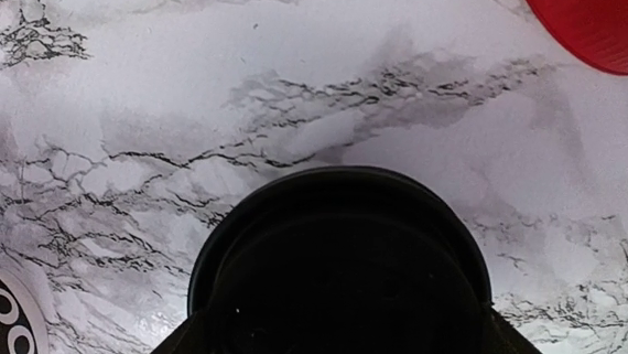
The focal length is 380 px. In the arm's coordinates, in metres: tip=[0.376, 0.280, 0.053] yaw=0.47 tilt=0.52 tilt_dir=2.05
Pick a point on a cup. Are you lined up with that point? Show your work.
Cup: at (32, 343)
Spot straight below the gripper: (341, 334)
Offset right in the image ≈ -0.142 m
Offset up in the image ≈ -0.038 m
Image right, in the arm's axes = (cos(yaw), sin(yaw)) = (cos(0.47), sin(0.47)) = (0.892, 0.453)
Image up, in the arm's axes = (-sin(yaw), cos(yaw)) = (-0.453, 0.892)
Move = offset right × image right + offset up × image up = -0.142 × (0.892, 0.453) + (-0.038) × (-0.453, 0.892) = (-0.109, -0.098) m
Goal = tip + move = (0.376, 0.280) + (-0.109, -0.098) = (0.267, 0.182) m
Length of the move = √((-0.109)² + (-0.098)²) = 0.147 m
Lined up (within 0.02 m)? 0.147 ≥ 0.02, so no
